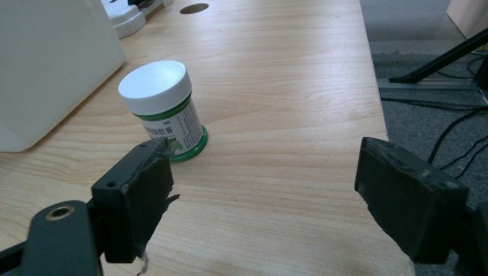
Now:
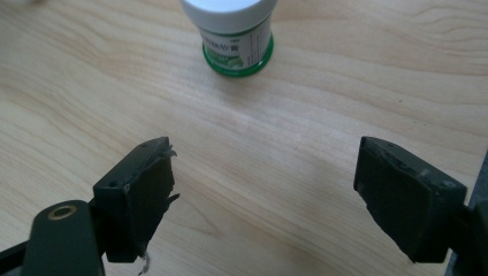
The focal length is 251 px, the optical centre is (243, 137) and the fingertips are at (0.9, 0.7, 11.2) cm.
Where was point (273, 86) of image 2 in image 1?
[211, 161]
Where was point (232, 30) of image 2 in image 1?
[161, 109]
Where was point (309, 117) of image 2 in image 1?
[243, 174]
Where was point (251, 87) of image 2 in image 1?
[193, 166]
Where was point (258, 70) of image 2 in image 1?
[197, 153]
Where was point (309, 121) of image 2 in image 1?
[243, 177]
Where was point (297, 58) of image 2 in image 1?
[227, 139]
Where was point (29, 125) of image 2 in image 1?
out of view
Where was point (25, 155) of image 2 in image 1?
out of view
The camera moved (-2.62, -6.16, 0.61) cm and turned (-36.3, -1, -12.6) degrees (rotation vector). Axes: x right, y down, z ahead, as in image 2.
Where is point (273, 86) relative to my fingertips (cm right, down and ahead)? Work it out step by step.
Same point in image 1: (211, 161)
Lens distortion: small
Without the rotation = (211, 161) rotated by (36.3, 1, 12.6) degrees = (225, -20)
Shift in y = -20 - 86 = -106 px
Pixels from centre = -20 - 137 = -157 px
Depth = (focal length * move down - pixels from centre * move ahead) / shift = (251 * (-6.16) - (-157) * 0.61) / (-106) = (-1546.16 - (-95.77)) / (-106) = -1450.39 / (-106) = 13.7 cm
Right of the camera = (x - centre x) * depth / focal length = (273 - 243) * 13.7 / 251 = 1.6 cm
Down from the camera = (y - centre y) * depth / focal length = (86 - 137) * 13.7 / 251 = -2.8 cm
Offset = (right, down, depth) - fingertips = (1.6, -2.8, 13.7) - (0.9, 0.7, 11.2) = (0.7, -3.5, 2.5) cm
Is that point where the fingertips would close? no
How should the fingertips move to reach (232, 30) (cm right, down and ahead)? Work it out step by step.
Same point in image 1: (161, 109)
Lens distortion: small
Without the rotation = (161, 109) rotated by (36.3, 1, 12.6) degrees = (169, -120)
Shift in y = -120 - 30 = -150 px
Pixels from centre = -120 - 137 = -257 px
Depth = (focal length * move down - pixels from centre * move ahead) / shift = (251 * (-6.16) - (-257) * 0.61) / (-150) = (-1546.16 - (-156.77)) / (-150) = -1389.39 / (-150) = 9.3 cm
Right of the camera = (x - centre x) * depth / focal length = (232 - 243) * 9.3 / 251 = -0.4 cm
Down from the camera = (y - centre y) * depth / focal length = (30 - 137) * 9.3 / 251 = -4.0 cm
Offset = (right, down, depth) - fingertips = (-0.4, -4.0, 9.3) - (0.9, 0.7, 11.2) = (-1.3, -4.7, -1.9) cm
Is that point where the fingertips would close? no
